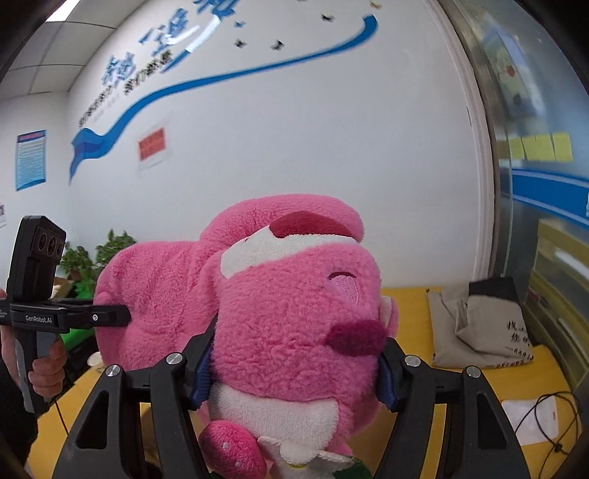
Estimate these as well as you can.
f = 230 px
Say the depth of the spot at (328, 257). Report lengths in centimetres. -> 9.0 cm
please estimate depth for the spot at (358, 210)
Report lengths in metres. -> 0.722 m
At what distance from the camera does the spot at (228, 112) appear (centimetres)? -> 72.8 cm
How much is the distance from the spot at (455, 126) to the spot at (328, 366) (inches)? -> 32.7 in
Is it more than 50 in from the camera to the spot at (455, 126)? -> nope
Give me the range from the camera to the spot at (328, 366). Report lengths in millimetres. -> 69 mm
